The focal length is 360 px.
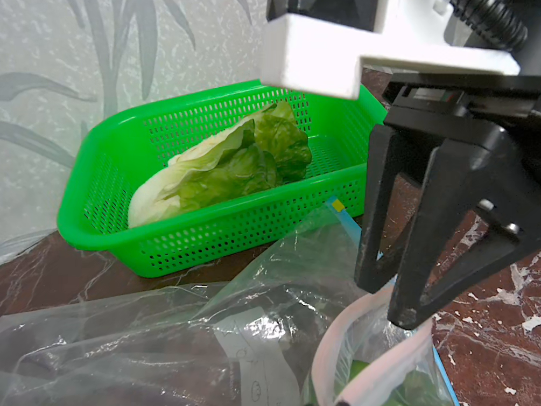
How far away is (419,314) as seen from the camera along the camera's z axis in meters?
0.155

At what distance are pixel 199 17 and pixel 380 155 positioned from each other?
0.555 metres

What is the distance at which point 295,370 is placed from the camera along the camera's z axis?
0.330 metres

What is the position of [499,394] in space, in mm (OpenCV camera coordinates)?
(193, 152, 271)

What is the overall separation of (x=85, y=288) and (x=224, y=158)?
0.232 meters

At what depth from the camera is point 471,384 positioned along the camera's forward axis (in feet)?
0.926

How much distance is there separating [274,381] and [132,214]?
0.762ft

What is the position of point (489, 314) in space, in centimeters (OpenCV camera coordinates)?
(21.7, 10.3, 32.3)

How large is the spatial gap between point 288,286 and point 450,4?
317mm

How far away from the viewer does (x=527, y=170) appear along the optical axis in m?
0.129

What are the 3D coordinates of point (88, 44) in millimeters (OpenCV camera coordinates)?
(-238, -198, 546)

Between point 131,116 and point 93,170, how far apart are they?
0.111m

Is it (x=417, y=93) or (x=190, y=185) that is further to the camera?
(x=190, y=185)

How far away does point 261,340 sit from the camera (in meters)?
0.357

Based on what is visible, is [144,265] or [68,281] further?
[68,281]

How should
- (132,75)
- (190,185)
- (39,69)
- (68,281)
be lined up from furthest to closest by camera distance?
(132,75), (39,69), (68,281), (190,185)

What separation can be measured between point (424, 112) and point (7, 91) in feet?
1.731

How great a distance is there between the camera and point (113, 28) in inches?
22.05

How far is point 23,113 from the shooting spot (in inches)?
20.74

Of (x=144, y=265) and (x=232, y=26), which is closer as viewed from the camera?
(x=144, y=265)

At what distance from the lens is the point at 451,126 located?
0.136 meters

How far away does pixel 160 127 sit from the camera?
0.572 m

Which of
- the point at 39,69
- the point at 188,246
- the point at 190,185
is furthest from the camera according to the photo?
the point at 39,69
